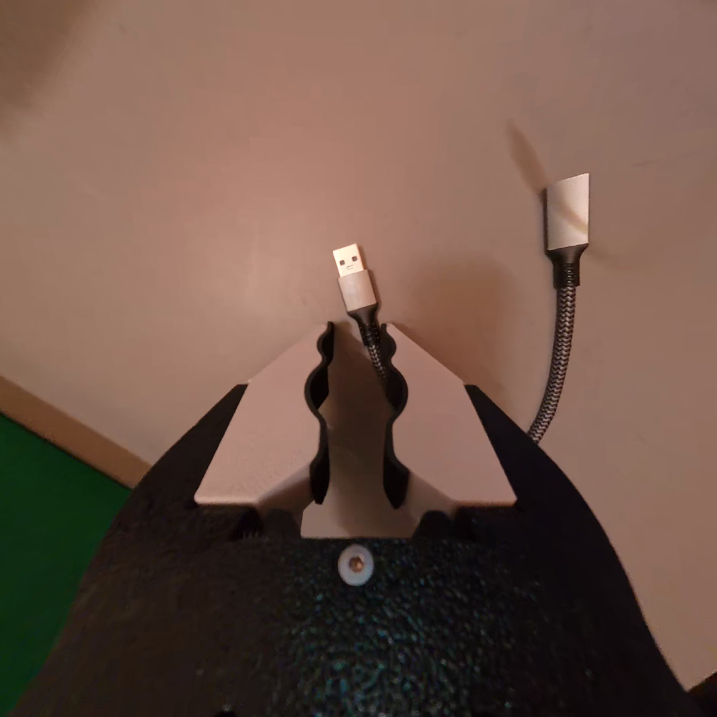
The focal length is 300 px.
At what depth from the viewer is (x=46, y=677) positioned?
41mm

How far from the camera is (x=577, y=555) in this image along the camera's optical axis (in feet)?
0.18

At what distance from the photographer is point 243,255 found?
147mm

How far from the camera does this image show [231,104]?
0.434ft

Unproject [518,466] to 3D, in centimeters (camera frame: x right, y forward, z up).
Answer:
(3.8, 7.1, -2.5)

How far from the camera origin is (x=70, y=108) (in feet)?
0.43

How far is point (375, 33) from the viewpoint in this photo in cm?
12.6

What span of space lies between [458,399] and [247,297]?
0.11m

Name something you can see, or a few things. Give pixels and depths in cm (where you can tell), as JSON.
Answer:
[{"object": "braided grey cable", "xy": [374, 360]}, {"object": "beige table", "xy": [232, 194], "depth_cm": 14.0}]

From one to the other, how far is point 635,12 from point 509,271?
11.0 cm

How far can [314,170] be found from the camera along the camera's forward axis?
0.14 metres

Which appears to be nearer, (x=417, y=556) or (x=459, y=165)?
(x=417, y=556)

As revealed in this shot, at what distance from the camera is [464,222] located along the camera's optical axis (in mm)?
143

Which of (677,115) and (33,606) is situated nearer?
(33,606)

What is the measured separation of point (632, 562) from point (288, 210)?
0.28 metres

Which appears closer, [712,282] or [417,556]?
[417,556]

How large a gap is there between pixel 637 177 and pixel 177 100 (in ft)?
0.69

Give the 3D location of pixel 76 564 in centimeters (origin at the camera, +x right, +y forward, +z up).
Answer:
(-11.8, 12.6, -8.7)
